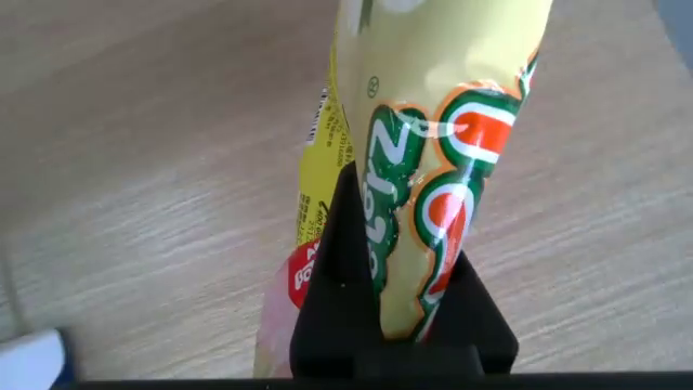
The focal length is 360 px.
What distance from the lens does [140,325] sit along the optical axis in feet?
0.696

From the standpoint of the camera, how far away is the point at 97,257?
0.217 metres

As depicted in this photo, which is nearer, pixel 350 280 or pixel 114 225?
pixel 350 280

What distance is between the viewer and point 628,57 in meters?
0.199

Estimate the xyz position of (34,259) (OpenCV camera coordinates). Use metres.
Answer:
(-0.189, 0.039, 0.215)

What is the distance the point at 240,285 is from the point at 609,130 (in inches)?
8.92

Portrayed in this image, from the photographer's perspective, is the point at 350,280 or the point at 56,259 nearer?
the point at 350,280

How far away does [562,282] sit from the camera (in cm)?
19.6

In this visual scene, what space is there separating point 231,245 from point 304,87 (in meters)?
0.102

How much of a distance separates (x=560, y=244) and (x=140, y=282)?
0.246m

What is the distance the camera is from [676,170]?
196 mm

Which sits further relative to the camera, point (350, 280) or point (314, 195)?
point (314, 195)

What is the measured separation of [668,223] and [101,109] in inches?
13.11

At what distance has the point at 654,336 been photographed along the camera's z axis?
19.4cm

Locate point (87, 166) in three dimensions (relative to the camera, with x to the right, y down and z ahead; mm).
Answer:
(-154, -18, 211)

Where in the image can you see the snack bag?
(434,163)

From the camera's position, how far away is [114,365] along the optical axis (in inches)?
8.43

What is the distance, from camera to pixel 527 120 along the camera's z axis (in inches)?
7.85
